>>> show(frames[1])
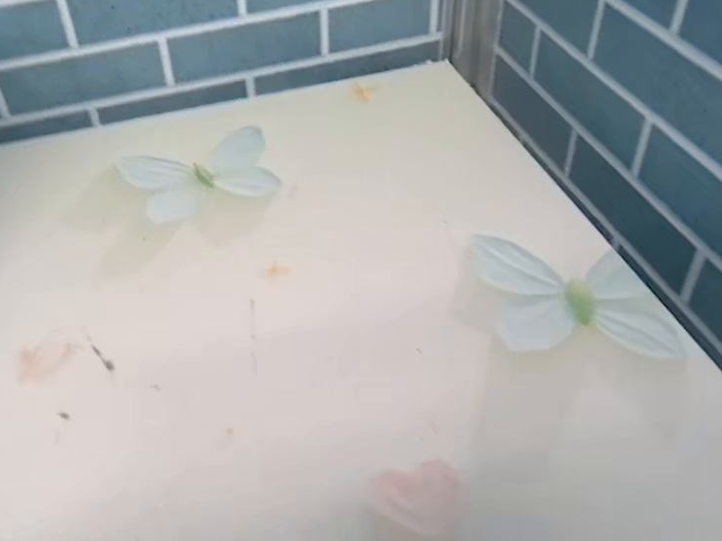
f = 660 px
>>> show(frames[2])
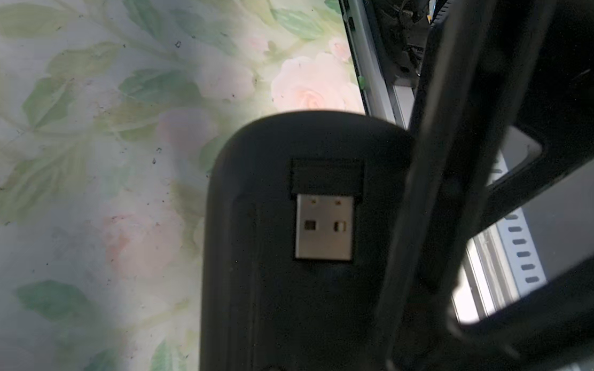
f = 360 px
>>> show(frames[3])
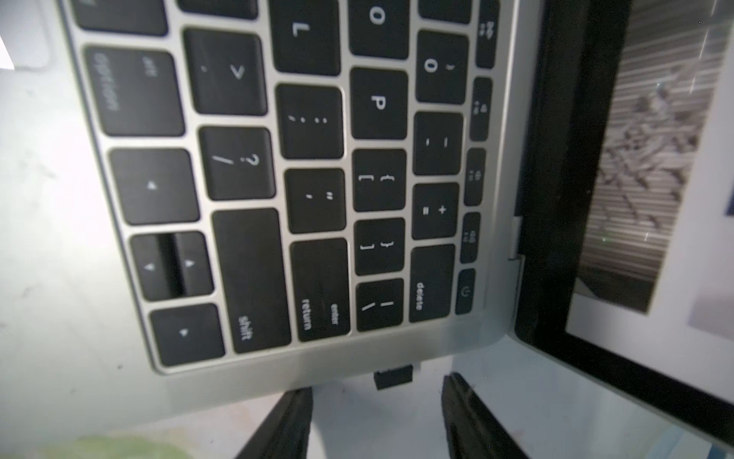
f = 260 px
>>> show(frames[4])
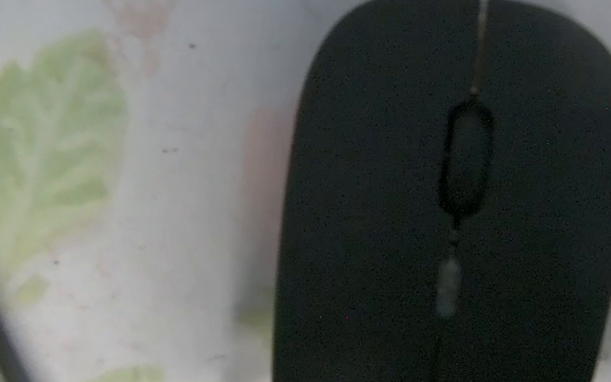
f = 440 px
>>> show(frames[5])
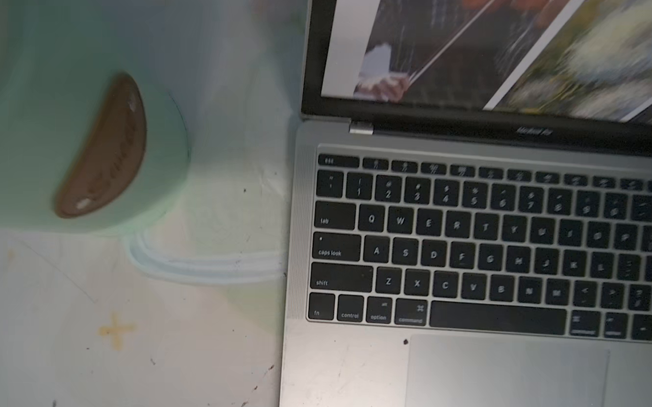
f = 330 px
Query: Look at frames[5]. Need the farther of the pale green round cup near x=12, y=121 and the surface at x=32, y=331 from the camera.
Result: Comparing the surface at x=32, y=331 and the pale green round cup near x=12, y=121, the more distant object is the surface at x=32, y=331.
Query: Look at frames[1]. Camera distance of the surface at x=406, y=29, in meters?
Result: From the look of it, the surface at x=406, y=29 is 0.527 m from the camera.
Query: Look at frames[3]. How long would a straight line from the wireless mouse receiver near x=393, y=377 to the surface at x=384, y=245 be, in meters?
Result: The vector from the wireless mouse receiver near x=393, y=377 to the surface at x=384, y=245 has a length of 0.052 m.
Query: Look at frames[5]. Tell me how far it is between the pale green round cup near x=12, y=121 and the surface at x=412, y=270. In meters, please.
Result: The real-world distance between the pale green round cup near x=12, y=121 and the surface at x=412, y=270 is approximately 0.202 m.
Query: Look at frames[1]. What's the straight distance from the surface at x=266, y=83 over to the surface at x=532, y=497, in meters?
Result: Between the surface at x=266, y=83 and the surface at x=532, y=497, the distance is 0.355 m.
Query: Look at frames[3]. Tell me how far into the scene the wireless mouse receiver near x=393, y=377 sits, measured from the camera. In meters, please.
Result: The z-distance from the camera to the wireless mouse receiver near x=393, y=377 is 0.098 m.
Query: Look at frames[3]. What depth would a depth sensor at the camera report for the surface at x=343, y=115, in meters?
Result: The estimated depth of the surface at x=343, y=115 from the camera is 0.068 m.
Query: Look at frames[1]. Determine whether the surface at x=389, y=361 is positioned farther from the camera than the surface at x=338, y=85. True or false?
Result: False.
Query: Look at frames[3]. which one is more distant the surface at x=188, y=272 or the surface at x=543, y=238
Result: Of the pair the surface at x=188, y=272 and the surface at x=543, y=238, the one farther out is the surface at x=543, y=238.
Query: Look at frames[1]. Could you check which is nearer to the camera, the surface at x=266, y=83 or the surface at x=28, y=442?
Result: Of the two, the surface at x=266, y=83 and the surface at x=28, y=442, the one nearest the camera is the surface at x=28, y=442.
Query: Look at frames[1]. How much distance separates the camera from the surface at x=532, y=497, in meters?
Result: Relative to the camera, the surface at x=532, y=497 sits at a depth of 0.282 m.
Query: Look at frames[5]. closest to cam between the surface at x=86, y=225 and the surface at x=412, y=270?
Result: Of the surface at x=86, y=225 and the surface at x=412, y=270, the lower depth value goes to the surface at x=86, y=225.
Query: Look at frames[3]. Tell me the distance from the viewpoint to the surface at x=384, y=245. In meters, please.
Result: The depth of the surface at x=384, y=245 is 0.079 m.
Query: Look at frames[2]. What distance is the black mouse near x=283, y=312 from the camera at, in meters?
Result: The black mouse near x=283, y=312 has a depth from the camera of 0.071 m.
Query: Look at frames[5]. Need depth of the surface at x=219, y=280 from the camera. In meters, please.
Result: The range from the camera to the surface at x=219, y=280 is 0.209 m.
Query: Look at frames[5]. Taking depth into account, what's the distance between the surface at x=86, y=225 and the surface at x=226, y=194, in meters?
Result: As the crow flies, the surface at x=86, y=225 to the surface at x=226, y=194 is 0.085 m.
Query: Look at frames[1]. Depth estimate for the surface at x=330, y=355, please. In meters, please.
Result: The depth of the surface at x=330, y=355 is 0.329 m.
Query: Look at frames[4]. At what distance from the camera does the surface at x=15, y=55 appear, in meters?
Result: The surface at x=15, y=55 lies at roughly 0.103 m from the camera.
